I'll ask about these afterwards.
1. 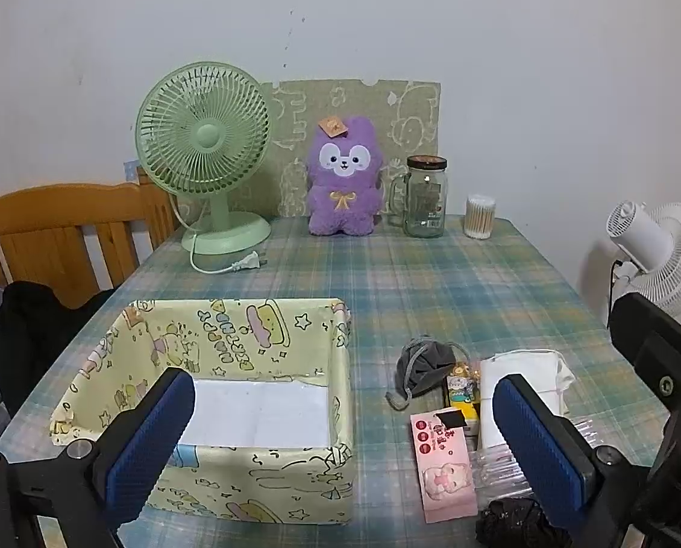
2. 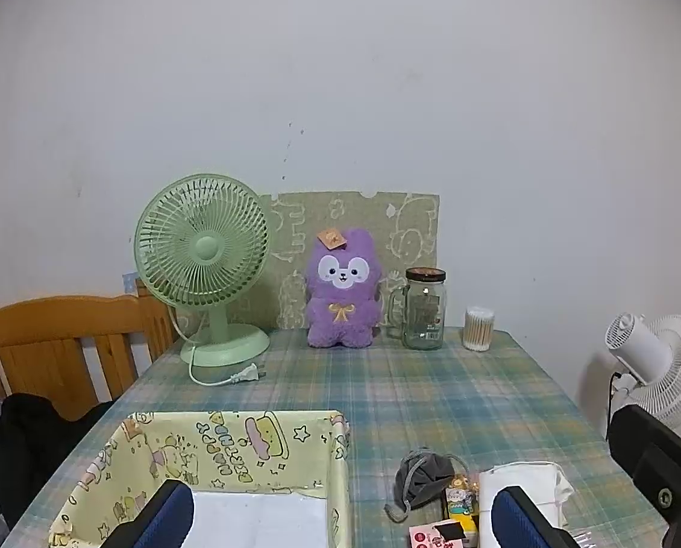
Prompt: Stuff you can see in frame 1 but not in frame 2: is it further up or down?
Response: down

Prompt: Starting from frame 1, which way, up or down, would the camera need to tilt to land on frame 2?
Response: up

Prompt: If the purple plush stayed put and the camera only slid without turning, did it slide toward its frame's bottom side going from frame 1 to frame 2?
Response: no

